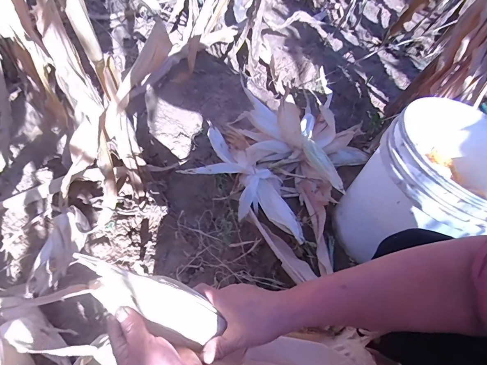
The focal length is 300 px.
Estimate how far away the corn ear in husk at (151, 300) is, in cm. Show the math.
Opposite edges: (73, 255), (224, 331)
True size: about 18.8 cm
Apparent size = sqrt((224 - 73)^2 + (331 - 255)^2) = 169 px
Depth = focal length * true size / apparent size = 300 * 18.8 / 169 = 33.4 cm
